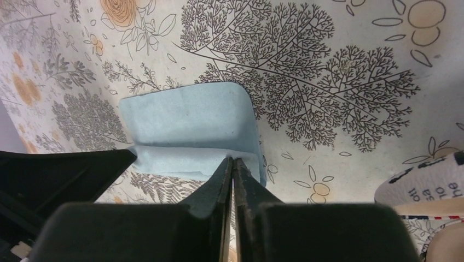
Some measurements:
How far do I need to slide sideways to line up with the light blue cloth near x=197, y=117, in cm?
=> 2.6 cm left
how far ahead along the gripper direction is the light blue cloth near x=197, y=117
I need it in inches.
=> roughly 1.4 in
